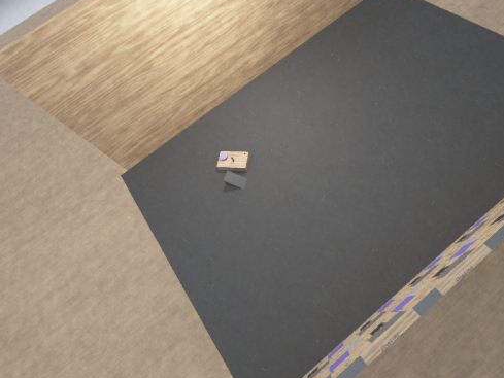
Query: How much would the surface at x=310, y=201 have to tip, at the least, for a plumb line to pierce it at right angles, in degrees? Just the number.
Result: 0
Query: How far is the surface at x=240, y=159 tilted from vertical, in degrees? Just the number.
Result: 89
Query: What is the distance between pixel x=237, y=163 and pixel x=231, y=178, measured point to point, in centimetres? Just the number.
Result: 8
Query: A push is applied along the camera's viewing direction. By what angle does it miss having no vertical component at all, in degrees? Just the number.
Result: 62
